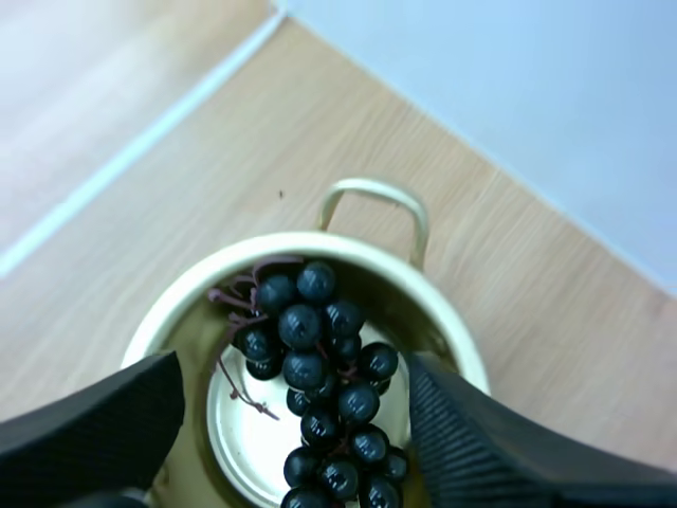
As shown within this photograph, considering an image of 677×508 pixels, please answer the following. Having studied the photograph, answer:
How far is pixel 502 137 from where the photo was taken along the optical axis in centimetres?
26.1

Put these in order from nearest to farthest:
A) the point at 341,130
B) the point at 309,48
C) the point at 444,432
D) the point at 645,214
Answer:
the point at 444,432 < the point at 645,214 < the point at 341,130 < the point at 309,48

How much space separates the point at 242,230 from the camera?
0.276 metres

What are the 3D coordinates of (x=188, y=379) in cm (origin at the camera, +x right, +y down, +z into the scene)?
(-8.4, 6.7, 22.5)

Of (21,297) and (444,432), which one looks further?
(21,297)

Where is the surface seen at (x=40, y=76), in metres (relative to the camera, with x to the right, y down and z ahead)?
(-0.232, -0.141, 0.314)

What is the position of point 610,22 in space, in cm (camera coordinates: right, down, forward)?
(11.0, -9.6, 16.5)

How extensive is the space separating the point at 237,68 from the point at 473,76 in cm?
17.7

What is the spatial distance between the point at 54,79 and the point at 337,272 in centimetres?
28.4

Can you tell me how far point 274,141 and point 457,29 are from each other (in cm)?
13.9

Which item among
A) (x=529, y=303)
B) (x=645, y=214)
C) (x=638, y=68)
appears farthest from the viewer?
(x=529, y=303)

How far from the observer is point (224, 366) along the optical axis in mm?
243

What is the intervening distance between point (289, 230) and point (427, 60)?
14.0 centimetres

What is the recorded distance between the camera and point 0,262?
0.895 feet

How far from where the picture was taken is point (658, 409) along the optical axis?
0.239 metres

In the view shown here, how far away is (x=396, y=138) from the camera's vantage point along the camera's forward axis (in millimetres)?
293

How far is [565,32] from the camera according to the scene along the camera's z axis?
0.181 metres

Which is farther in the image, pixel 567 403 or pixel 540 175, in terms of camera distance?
pixel 540 175

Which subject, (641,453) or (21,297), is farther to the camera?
(21,297)

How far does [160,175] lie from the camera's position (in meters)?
0.289

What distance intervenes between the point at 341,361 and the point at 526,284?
0.451 ft

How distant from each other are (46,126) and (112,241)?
4.40 inches

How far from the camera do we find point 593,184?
237 millimetres
